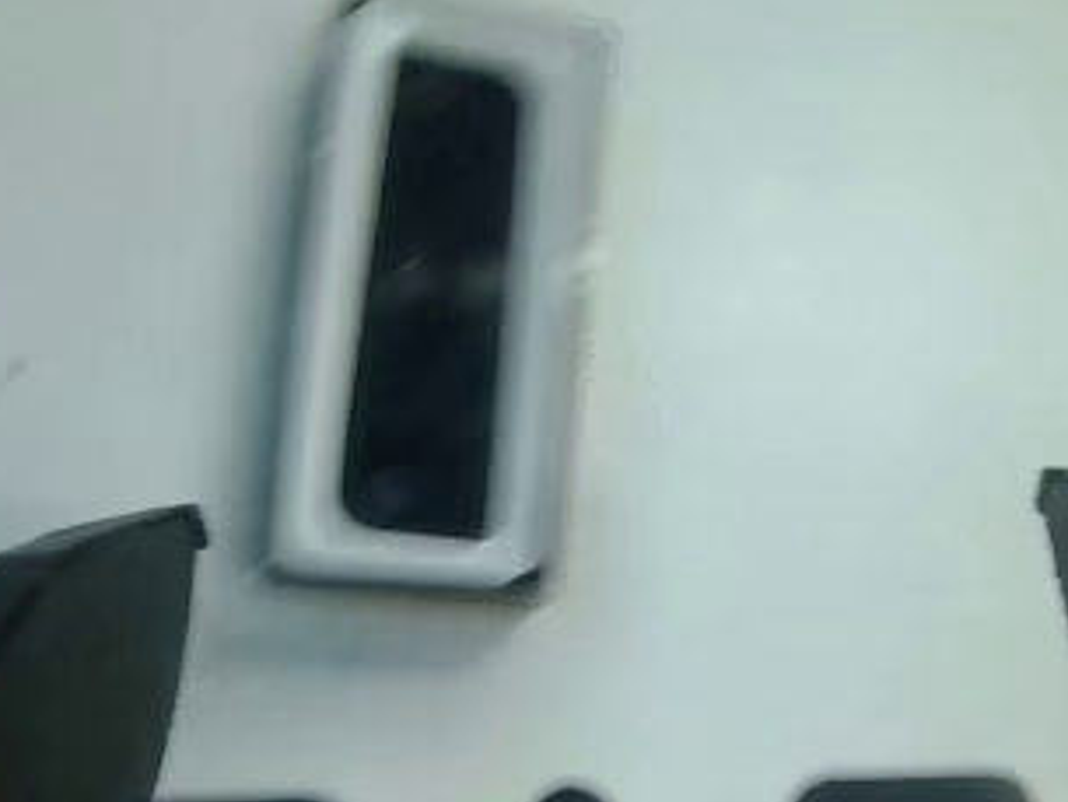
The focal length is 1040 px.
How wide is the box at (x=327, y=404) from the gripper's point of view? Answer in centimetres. Approximately 4.9 centimetres.
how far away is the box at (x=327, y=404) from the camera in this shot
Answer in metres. Estimated at 0.165 metres.
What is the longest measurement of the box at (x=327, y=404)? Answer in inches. That's around 4.1 inches.
